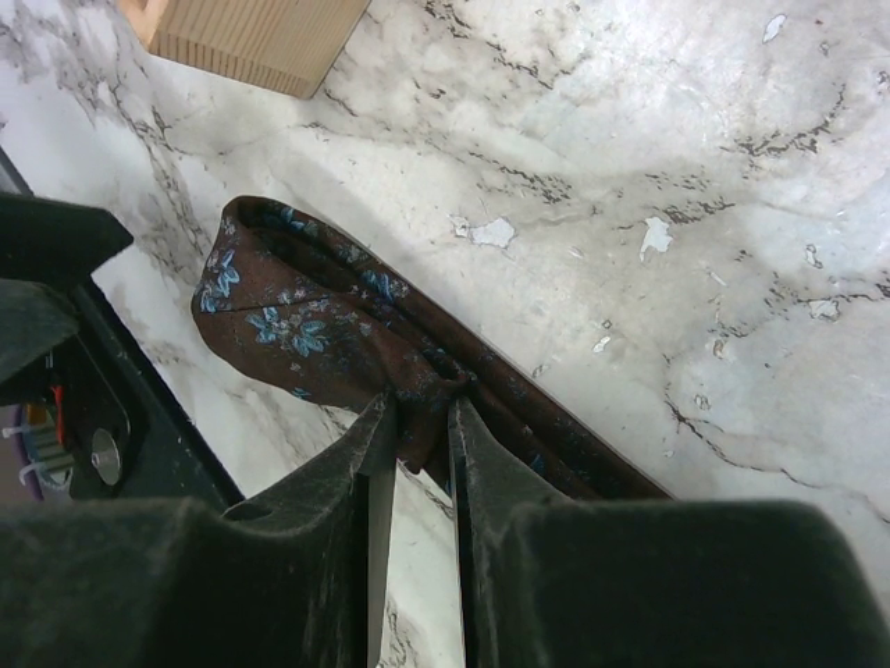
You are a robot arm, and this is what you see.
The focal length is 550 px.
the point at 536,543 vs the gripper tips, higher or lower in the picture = lower
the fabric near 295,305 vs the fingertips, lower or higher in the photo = higher
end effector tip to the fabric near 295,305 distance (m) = 0.045
